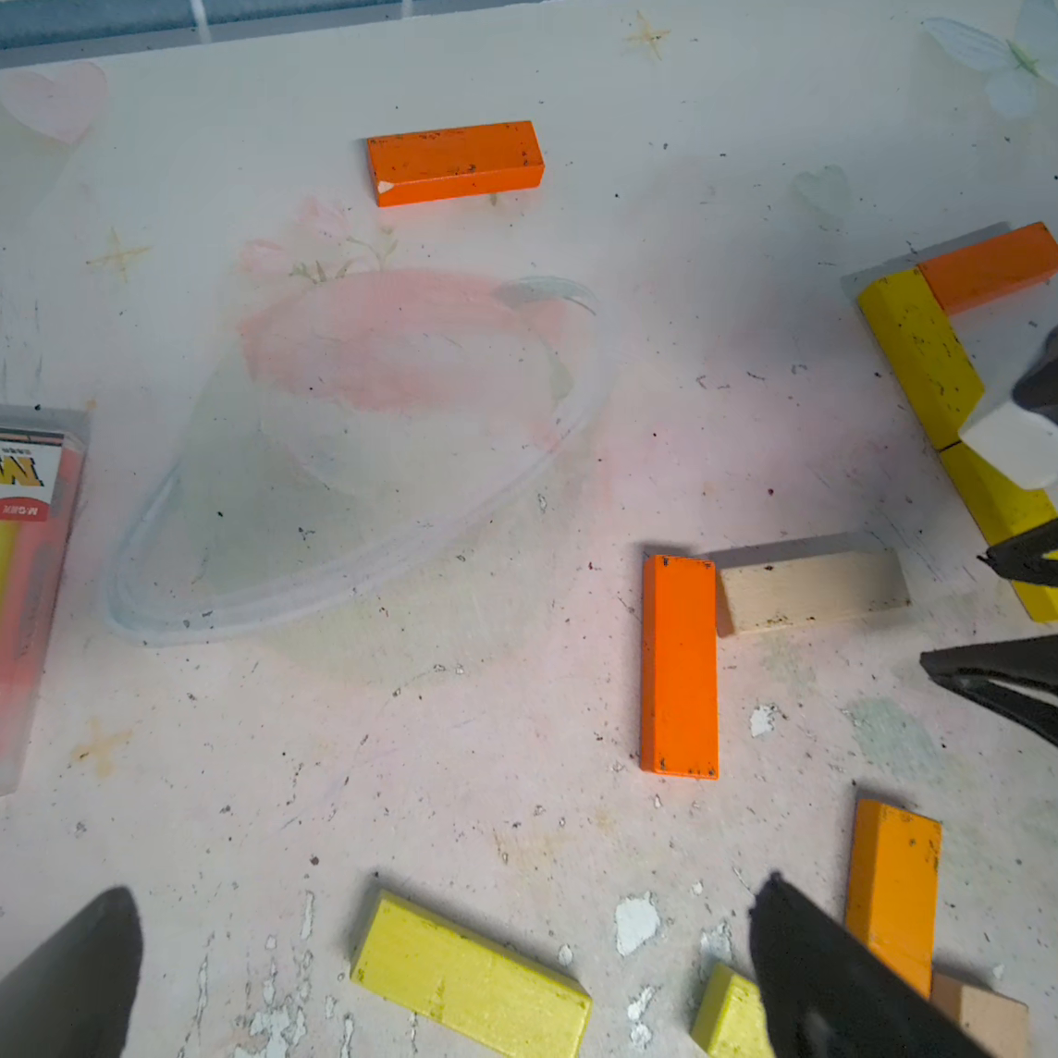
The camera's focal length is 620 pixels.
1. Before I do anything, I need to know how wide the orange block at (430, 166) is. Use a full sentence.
The breadth of the orange block at (430, 166) is about 0.034m.
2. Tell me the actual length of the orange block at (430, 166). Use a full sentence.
The true length of the orange block at (430, 166), not its pixel size, is 0.088m.
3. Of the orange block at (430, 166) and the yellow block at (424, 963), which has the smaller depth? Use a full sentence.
From the camera's viewpoint, the closer of the orange block at (430, 166) and the yellow block at (424, 963) is the yellow block.
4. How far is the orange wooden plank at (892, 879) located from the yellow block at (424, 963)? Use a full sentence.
The orange wooden plank at (892, 879) and the yellow block at (424, 963) sit about 0.195m from each other.
